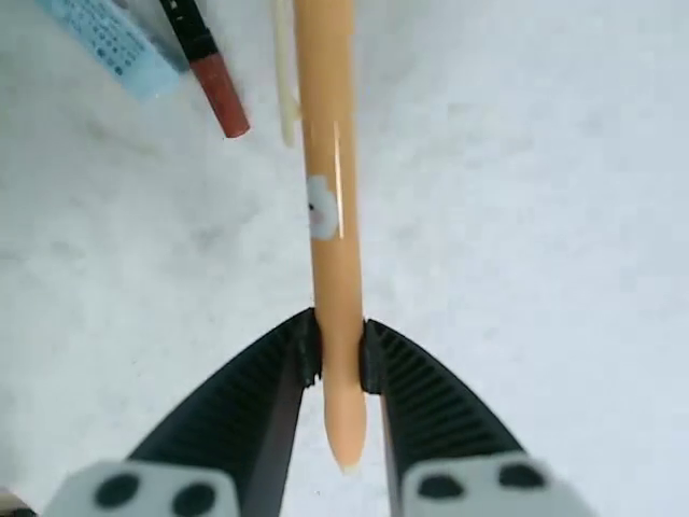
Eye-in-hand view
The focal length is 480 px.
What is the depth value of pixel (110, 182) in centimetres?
From where the picture was taken, pixel (110, 182) is about 18.2 cm away.
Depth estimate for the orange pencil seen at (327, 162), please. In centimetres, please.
The estimated depth of the orange pencil seen at (327, 162) from the camera is 10.8 cm.
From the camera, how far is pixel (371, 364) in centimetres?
From where the picture was taken, pixel (371, 364) is about 12.0 cm away.
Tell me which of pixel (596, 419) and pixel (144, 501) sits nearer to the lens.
Between pixel (596, 419) and pixel (144, 501), the lens is nearest to pixel (144, 501).
